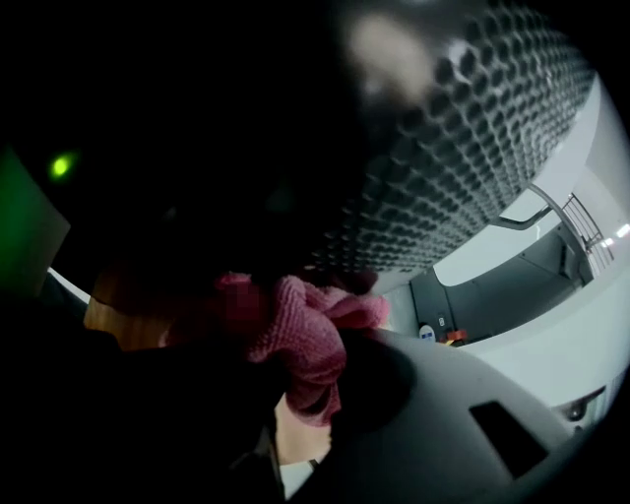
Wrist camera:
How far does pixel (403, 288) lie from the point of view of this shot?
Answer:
97.8 centimetres
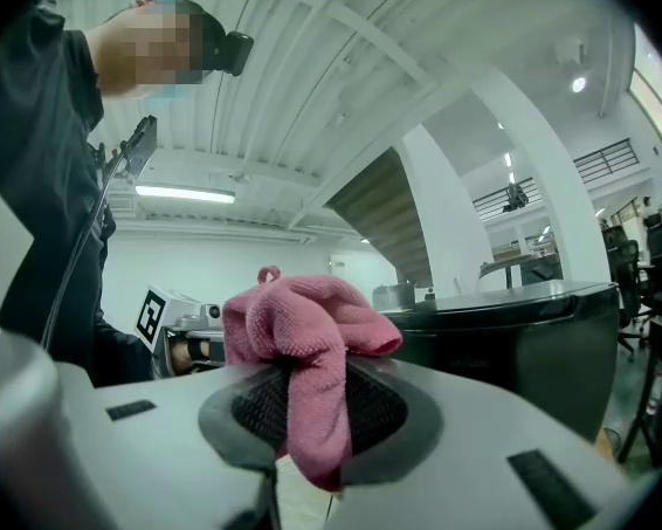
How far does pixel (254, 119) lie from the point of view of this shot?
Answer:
131.0 centimetres
